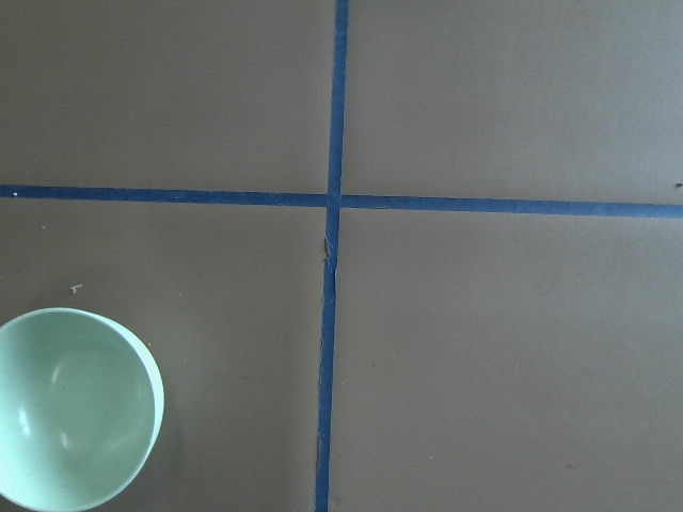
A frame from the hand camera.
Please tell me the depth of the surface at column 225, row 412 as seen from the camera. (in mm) 378
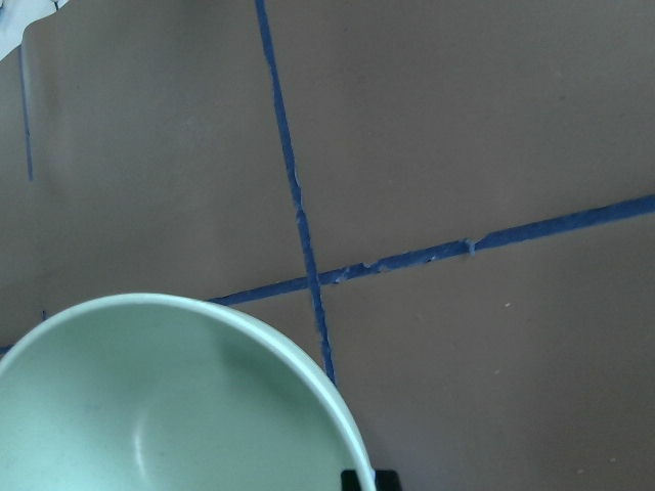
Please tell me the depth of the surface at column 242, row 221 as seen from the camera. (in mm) 421
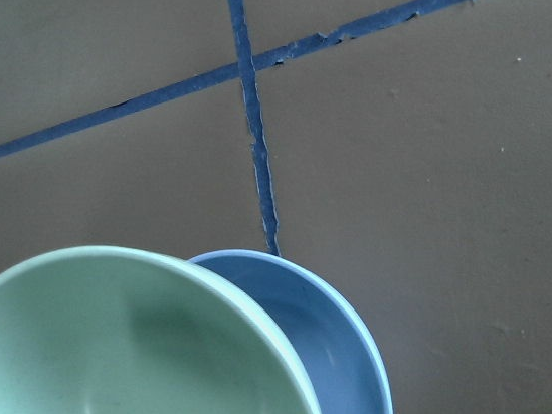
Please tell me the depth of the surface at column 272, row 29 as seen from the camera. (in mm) 276
